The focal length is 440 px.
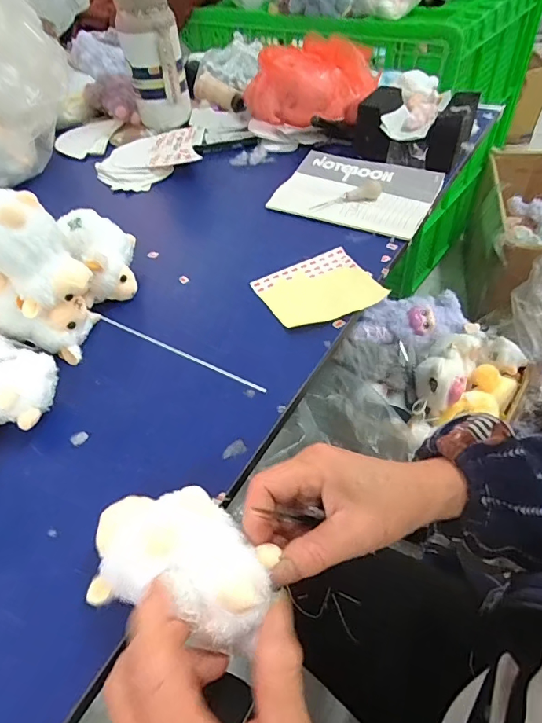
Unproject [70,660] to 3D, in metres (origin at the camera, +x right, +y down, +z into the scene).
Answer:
(-0.123, 0.183, 0.271)

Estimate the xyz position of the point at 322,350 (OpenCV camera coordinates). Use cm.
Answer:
(5.0, -1.1, 42.8)

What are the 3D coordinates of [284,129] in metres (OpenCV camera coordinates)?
(0.022, -0.371, 0.710)

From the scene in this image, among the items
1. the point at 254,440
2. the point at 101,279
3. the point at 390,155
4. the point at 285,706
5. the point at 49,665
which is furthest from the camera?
the point at 390,155

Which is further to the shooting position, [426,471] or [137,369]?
[137,369]

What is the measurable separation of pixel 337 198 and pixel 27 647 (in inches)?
22.00

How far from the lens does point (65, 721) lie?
25.2cm

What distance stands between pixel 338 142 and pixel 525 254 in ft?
1.601

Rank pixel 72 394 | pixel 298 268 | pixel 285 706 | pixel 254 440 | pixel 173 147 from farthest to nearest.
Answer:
pixel 173 147, pixel 298 268, pixel 72 394, pixel 254 440, pixel 285 706

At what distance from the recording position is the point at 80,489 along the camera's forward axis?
1.119 feet

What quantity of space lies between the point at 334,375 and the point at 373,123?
1.252 feet

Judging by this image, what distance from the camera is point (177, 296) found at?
49.1cm

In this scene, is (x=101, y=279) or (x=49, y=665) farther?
(x=101, y=279)

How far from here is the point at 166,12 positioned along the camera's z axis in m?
0.682

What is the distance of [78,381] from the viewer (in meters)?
0.416

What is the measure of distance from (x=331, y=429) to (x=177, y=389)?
364mm

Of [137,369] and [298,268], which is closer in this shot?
[137,369]

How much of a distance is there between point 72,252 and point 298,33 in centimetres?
73.3

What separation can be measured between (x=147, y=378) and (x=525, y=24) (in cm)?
121.2

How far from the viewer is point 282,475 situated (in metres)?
0.253

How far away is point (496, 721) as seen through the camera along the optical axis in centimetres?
29.7

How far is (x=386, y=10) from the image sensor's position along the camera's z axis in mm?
853

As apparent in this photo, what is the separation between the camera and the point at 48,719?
9.94 inches
